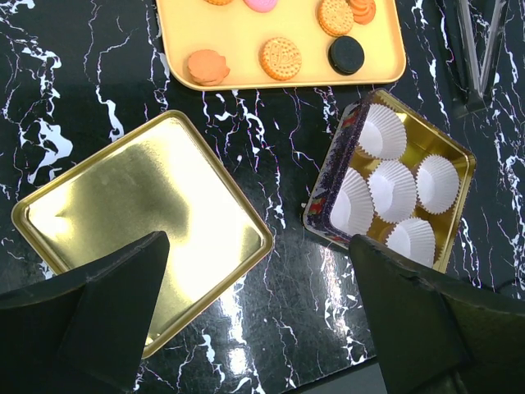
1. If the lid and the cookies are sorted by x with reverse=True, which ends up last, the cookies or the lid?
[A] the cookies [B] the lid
[B]
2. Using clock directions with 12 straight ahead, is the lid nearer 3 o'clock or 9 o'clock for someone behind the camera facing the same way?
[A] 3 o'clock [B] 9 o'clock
[B]
